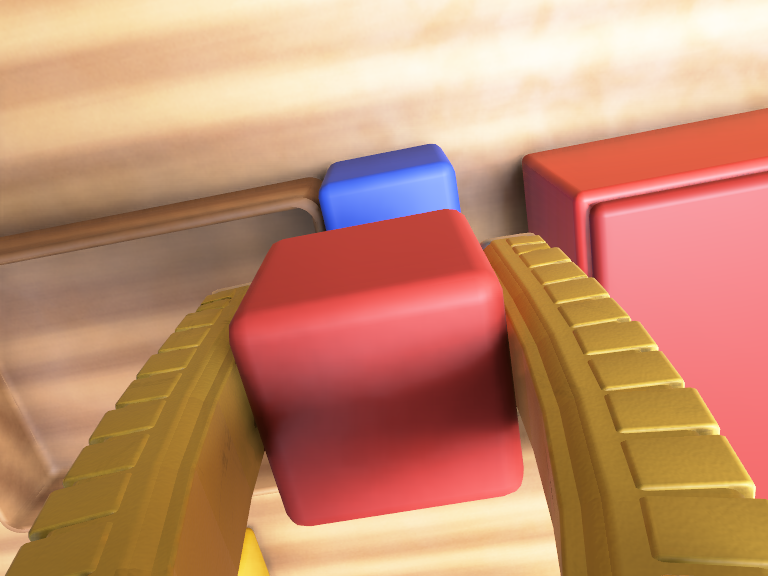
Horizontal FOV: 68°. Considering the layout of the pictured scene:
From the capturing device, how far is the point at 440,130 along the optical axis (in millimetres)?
290

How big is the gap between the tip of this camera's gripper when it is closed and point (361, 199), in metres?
0.087

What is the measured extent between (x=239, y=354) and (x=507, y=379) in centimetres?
5.8

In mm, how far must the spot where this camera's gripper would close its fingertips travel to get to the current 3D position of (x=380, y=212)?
86

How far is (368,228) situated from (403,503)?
0.238 ft

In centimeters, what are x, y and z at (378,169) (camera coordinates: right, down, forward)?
(-0.2, -5.2, 25.0)

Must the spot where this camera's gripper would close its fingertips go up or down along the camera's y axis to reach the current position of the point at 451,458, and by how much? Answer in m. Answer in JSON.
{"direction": "down", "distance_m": 0.033}

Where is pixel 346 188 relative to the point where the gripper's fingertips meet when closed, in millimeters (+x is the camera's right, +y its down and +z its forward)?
(-15, -49, 73)

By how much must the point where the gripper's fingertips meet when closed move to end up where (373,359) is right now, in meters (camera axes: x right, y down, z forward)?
(-0.001, 0.009, -0.048)

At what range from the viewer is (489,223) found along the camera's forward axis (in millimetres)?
309

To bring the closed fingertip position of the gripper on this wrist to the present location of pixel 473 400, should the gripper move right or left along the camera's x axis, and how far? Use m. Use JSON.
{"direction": "right", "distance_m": 0.021}

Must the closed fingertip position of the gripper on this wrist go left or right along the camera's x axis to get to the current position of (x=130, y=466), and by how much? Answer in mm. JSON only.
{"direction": "left", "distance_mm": 40}

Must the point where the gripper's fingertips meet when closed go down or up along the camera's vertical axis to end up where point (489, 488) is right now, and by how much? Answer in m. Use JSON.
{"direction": "down", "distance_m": 0.041}

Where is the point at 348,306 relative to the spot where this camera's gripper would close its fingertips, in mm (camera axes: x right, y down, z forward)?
(-6, -3, -51)

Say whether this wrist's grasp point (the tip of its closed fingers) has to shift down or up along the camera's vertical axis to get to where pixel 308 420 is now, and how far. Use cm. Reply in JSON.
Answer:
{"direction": "down", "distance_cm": 2.3}

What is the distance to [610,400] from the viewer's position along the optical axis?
86 mm

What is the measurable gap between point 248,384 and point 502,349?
0.181 feet

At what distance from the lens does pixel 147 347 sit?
33.1 cm

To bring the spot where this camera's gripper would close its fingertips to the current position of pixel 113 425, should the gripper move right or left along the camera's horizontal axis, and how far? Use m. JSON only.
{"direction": "left", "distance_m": 0.049}

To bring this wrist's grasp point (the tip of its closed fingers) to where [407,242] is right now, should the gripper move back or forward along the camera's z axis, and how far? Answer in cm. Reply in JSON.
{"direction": "back", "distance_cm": 2.6}
